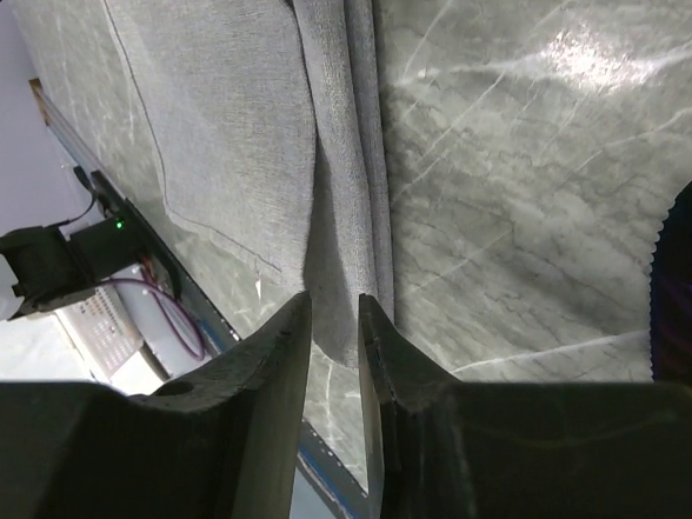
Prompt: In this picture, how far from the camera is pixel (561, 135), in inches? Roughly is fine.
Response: 5 in.

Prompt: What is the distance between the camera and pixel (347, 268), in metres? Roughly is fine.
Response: 0.20 m.

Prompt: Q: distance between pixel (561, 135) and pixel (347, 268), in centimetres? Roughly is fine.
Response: 11 cm.

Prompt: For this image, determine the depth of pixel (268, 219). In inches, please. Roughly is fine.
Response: 10 in.

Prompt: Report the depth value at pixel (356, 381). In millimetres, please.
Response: 287 mm.

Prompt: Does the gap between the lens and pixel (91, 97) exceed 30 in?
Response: No.

